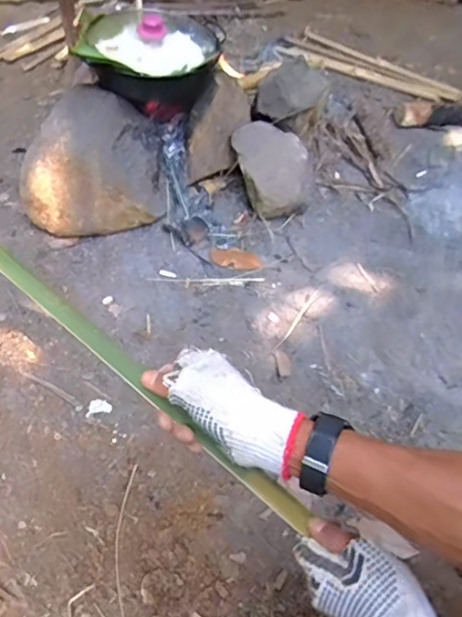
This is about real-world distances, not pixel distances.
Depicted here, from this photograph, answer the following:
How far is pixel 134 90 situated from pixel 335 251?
52.0 centimetres

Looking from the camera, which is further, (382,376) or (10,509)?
(382,376)

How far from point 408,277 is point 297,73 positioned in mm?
485

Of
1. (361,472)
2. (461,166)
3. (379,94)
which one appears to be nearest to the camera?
(361,472)

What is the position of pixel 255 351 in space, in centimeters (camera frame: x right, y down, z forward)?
(3.9, 7.7, 97.3)

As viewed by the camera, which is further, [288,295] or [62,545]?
[288,295]

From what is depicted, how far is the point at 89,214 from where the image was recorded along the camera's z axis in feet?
3.39

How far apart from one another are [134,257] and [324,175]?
52.8cm

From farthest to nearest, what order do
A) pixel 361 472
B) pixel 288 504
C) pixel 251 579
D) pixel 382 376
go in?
1. pixel 382 376
2. pixel 251 579
3. pixel 288 504
4. pixel 361 472

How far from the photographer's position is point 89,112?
100.4cm

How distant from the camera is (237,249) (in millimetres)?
1114

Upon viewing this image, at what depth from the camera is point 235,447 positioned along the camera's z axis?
45.4 cm

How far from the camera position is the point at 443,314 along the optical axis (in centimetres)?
110.4

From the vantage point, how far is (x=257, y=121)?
47.29 inches

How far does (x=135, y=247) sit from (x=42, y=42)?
1004 mm

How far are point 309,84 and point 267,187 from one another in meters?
0.25

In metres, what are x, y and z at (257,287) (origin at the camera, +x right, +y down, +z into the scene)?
(0.048, -0.040, 1.080)

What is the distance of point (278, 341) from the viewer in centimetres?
100.5

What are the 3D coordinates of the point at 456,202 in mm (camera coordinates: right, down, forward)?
(502, -239, 1322)

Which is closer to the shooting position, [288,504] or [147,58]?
[288,504]

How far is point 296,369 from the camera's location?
960 millimetres

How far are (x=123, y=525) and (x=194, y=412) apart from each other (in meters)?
0.38

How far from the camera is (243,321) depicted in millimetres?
1024
